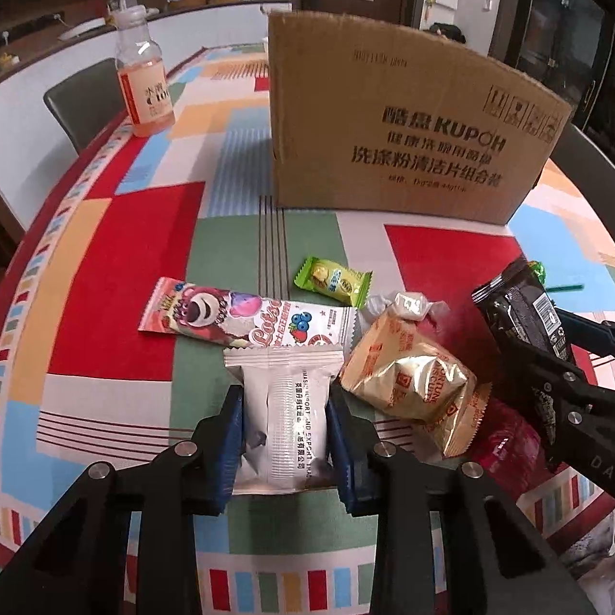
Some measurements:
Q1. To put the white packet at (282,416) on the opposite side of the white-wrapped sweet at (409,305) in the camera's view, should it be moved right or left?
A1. right

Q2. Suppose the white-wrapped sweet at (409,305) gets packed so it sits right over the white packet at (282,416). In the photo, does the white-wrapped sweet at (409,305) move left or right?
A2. left

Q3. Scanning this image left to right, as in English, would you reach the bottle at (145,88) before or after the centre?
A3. before

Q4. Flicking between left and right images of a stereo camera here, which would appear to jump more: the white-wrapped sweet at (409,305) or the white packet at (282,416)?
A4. the white packet

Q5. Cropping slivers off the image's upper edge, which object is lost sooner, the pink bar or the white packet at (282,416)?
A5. the pink bar

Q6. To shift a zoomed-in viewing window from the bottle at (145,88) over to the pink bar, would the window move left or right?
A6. right

